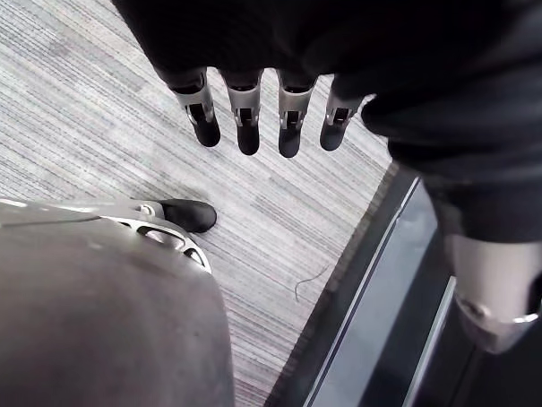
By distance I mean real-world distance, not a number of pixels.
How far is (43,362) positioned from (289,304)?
565mm

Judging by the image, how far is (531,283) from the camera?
0.07m

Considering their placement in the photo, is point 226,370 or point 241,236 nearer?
point 226,370

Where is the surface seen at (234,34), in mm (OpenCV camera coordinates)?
(-9, -42, 71)

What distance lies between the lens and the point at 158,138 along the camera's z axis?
0.55 m

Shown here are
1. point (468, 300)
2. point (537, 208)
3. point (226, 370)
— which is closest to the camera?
point (537, 208)

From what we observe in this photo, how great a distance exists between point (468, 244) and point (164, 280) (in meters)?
0.15

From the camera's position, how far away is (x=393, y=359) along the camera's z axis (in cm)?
52.1

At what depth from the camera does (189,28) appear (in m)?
0.07

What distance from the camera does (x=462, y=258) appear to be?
0.264 ft

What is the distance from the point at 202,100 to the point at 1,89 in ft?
1.93

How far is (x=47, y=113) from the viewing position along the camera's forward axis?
510mm

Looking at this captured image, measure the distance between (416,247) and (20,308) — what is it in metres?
0.60

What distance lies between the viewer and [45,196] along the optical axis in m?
0.51

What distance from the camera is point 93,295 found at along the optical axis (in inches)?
4.16

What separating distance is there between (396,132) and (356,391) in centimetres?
58.4

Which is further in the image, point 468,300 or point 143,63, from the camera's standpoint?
point 143,63

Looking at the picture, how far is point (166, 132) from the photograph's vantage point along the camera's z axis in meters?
0.55

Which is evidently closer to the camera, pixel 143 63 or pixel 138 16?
pixel 138 16

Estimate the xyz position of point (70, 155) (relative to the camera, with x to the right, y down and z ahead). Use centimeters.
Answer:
(-36.3, -8.6, 51.5)

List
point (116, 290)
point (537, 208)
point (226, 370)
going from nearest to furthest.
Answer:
point (537, 208) < point (116, 290) < point (226, 370)

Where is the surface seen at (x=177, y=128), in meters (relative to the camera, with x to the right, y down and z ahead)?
(-0.184, -0.148, 0.560)

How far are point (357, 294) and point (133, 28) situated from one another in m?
0.54
